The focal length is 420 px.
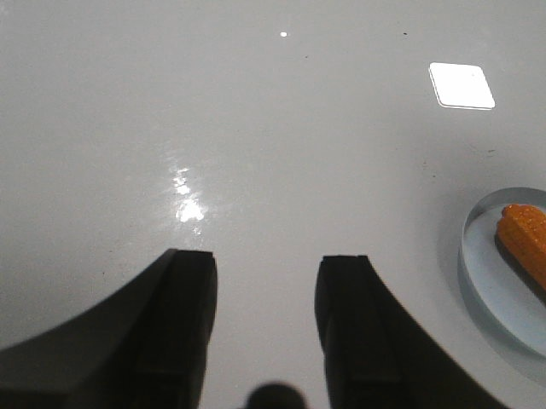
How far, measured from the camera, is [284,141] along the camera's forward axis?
18.93 inches

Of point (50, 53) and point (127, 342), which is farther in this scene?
point (50, 53)

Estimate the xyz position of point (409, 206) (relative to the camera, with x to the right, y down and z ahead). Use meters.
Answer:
(0.146, 0.023, 0.453)

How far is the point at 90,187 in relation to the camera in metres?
0.418

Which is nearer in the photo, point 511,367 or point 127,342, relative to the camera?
point 127,342

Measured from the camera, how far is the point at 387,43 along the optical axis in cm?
60.2

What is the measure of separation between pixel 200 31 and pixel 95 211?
0.963ft

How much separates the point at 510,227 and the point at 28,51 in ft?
1.885

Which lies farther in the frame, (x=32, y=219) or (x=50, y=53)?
(x=50, y=53)

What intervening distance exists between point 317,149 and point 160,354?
413mm

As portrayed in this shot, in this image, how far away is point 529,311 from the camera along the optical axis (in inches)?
15.84

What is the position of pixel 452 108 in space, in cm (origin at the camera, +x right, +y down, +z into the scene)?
(23.1, -10.0, 54.4)

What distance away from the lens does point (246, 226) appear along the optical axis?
0.415 metres

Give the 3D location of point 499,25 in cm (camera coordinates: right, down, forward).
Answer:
(35.3, -25.0, 65.9)

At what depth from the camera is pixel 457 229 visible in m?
0.445

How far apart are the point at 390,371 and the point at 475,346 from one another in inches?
14.22

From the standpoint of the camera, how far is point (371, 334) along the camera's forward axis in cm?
8.5

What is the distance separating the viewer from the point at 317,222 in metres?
0.427

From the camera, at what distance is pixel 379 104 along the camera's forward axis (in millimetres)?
532

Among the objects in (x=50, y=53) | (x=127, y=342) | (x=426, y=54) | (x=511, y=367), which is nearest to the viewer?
(x=127, y=342)

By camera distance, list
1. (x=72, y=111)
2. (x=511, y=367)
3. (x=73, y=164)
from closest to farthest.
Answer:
(x=511, y=367)
(x=73, y=164)
(x=72, y=111)

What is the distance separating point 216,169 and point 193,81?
134mm

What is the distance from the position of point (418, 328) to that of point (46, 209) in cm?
39.8
